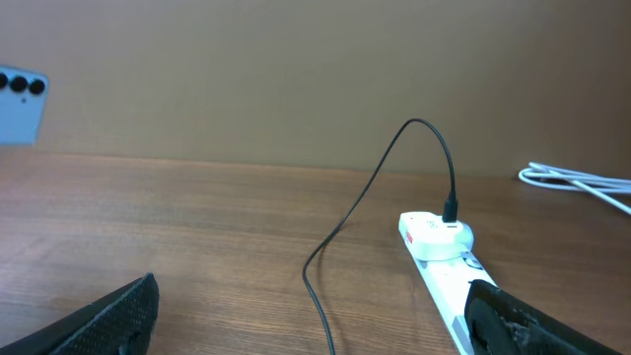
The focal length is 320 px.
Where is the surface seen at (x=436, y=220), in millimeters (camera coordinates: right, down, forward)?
(141, 50, 364)

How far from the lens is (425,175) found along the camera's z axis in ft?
2.037

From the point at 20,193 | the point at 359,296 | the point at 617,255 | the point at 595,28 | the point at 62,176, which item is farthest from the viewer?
the point at 62,176

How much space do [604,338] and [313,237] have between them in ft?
1.023

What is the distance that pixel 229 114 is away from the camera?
2.072ft

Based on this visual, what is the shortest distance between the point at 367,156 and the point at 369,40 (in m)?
0.211

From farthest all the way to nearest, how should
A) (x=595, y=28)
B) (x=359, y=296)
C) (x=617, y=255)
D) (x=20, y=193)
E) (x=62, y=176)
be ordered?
(x=62, y=176)
(x=20, y=193)
(x=595, y=28)
(x=617, y=255)
(x=359, y=296)

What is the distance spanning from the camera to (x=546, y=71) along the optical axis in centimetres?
52.9

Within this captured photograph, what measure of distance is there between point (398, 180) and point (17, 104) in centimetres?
53.3

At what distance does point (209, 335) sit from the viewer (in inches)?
11.59

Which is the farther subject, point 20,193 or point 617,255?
point 20,193

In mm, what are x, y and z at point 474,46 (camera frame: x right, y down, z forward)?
(269, -215, 526)

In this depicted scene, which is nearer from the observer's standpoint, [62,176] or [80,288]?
[80,288]

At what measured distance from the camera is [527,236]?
43.8cm

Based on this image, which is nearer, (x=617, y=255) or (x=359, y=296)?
(x=359, y=296)

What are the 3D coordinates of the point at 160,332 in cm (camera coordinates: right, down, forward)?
(-14.3, 14.7, 29.8)

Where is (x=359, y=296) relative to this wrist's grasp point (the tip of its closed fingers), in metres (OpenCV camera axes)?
(0.050, 0.093, 0.246)

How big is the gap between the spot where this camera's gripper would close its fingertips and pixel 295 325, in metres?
0.237

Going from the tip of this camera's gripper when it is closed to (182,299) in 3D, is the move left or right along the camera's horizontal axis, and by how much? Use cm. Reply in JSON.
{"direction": "left", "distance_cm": 13.6}

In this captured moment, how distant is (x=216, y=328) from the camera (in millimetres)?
302

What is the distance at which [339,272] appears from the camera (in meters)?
0.372

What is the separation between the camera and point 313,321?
12.20 inches

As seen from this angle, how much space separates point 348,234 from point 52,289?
35.0 cm

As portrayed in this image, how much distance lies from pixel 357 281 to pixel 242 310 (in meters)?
0.129

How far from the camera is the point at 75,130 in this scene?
0.691 metres

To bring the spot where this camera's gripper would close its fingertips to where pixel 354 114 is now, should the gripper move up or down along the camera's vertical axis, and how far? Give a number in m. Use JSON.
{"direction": "up", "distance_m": 0.150}

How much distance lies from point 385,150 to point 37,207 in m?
0.598
